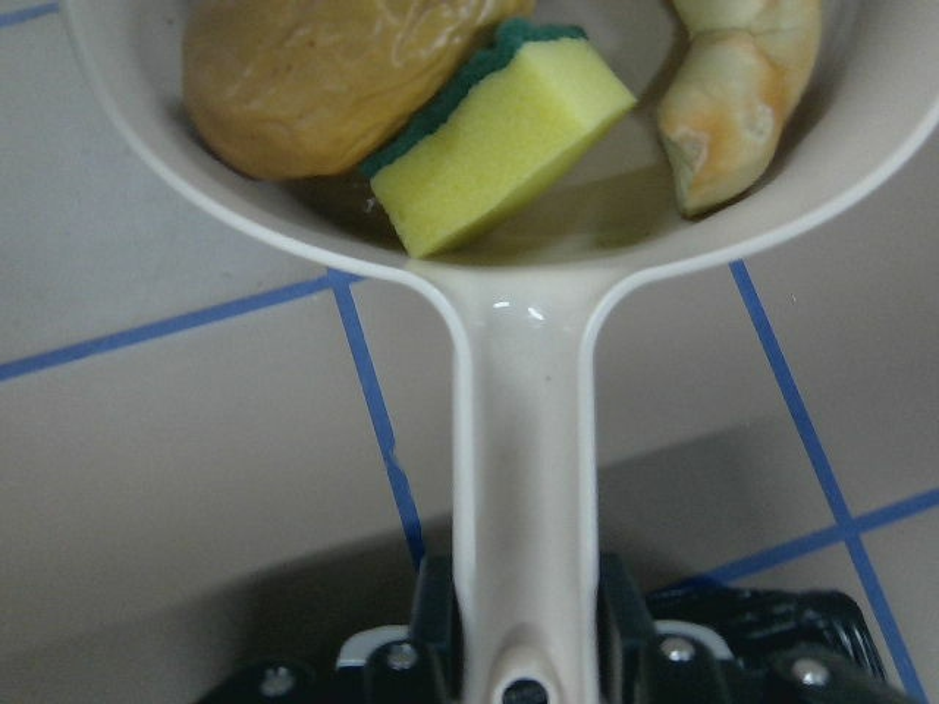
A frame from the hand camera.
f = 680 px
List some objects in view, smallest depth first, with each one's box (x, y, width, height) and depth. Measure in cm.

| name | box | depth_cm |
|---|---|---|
| brown bread roll | [183, 0, 353, 179] | 19.3 |
| yellow green sponge | [361, 19, 274, 238] | 19.3 |
| croissant | [657, 0, 165, 217] | 20.2 |

